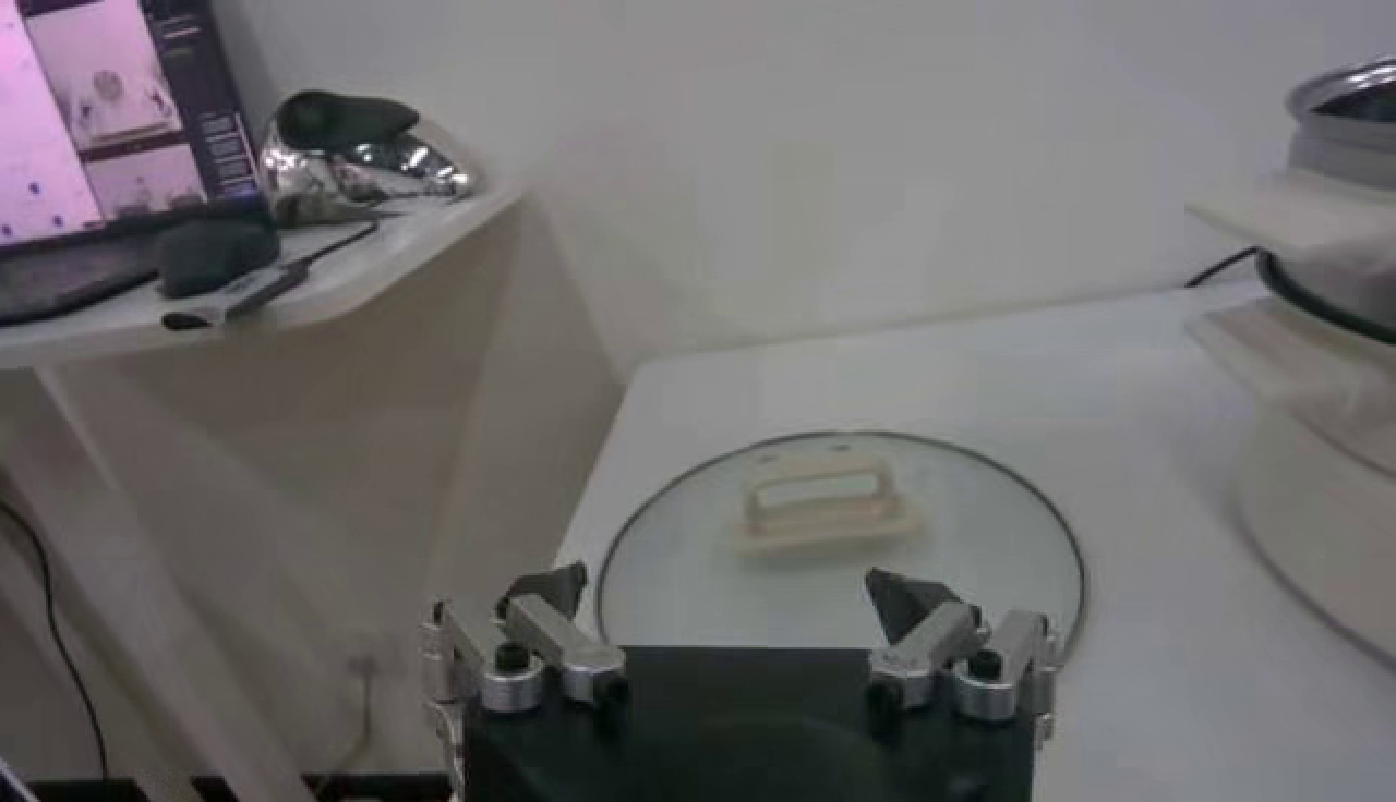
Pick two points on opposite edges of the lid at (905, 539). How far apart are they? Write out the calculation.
Real size ≈ 28.1 cm
Opposite edges: (618, 539), (1072, 539)
Apparent size = 1072 - 618 = 454 px
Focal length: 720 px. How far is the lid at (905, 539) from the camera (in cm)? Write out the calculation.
Depth = focal length × real size / apparent size = 720 × 28.1 / 454 = 44.6 cm
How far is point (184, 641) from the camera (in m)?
0.92
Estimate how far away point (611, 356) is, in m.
0.78
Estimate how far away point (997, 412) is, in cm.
54.3
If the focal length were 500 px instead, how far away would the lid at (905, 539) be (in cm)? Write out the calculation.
Depth = focal length × real size / apparent size = 500 × 28.1 / 454 = 30.9 cm
